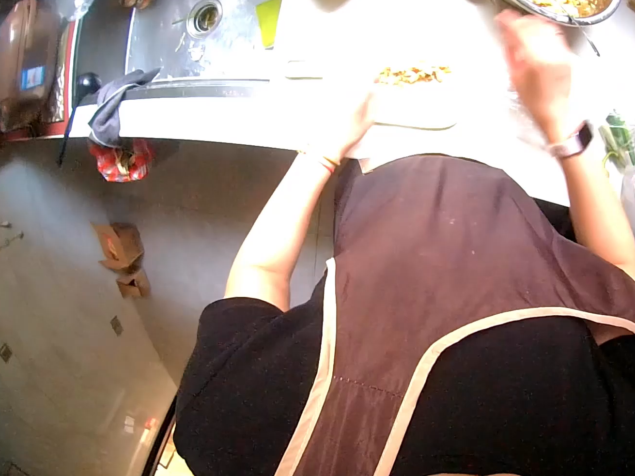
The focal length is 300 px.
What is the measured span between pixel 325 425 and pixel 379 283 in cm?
11.0

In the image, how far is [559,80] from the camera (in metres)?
0.192

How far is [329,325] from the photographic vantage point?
200 millimetres

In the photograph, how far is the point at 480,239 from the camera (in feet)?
0.774

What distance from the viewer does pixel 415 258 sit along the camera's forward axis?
0.226 metres

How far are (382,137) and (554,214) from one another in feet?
1.153

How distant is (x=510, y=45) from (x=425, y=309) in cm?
28.6

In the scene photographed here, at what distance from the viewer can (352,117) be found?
358 mm

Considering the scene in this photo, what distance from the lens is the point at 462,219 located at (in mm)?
258

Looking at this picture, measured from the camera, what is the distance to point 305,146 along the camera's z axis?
1.237 feet

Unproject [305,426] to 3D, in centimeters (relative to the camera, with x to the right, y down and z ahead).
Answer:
(-1.2, 10.9, 14.9)

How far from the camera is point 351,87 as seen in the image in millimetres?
356

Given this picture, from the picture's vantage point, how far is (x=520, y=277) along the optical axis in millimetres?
196

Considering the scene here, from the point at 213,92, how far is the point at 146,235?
1.371m

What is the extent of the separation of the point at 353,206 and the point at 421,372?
24.9cm

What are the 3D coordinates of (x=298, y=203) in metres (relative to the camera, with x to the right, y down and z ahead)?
(-0.025, -0.043, 0.373)

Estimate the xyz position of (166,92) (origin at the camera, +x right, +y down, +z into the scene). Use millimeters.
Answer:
(-309, -272, 480)
